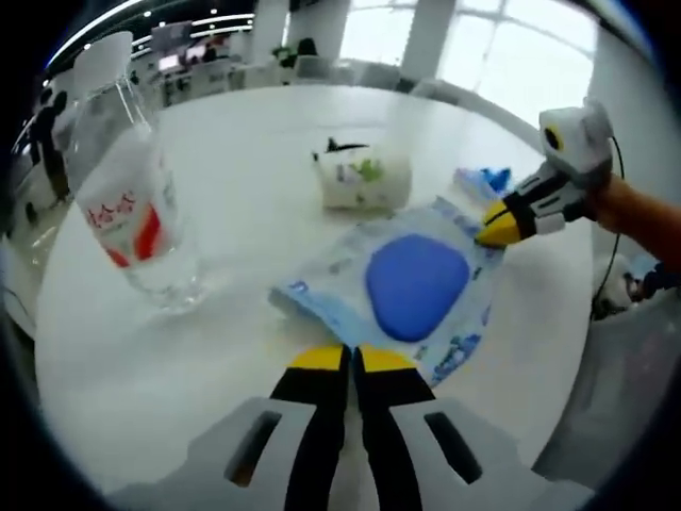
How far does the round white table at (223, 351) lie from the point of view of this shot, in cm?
I'd say 12.0 cm.
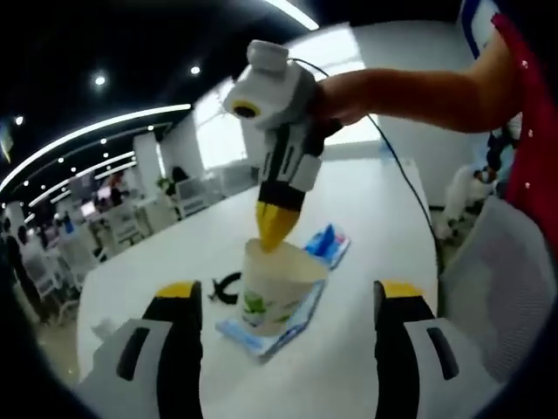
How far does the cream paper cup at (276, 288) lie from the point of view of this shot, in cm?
I'd say 12.6 cm.
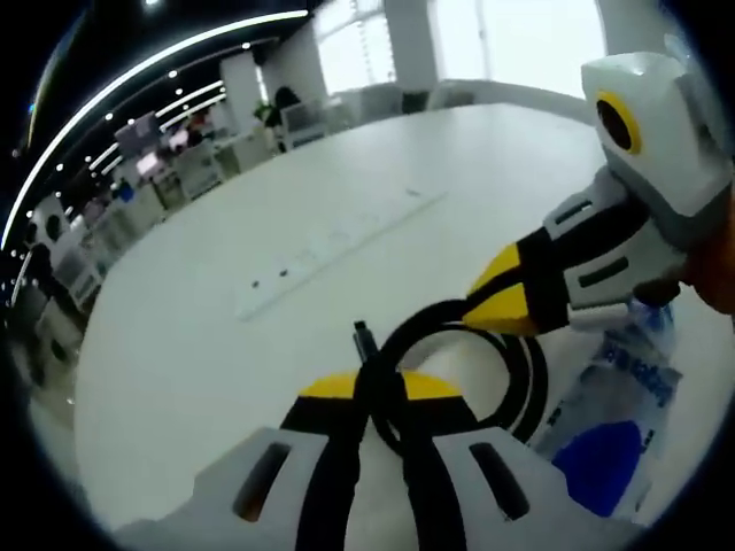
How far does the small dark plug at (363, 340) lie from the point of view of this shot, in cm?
I'd say 13.2 cm.
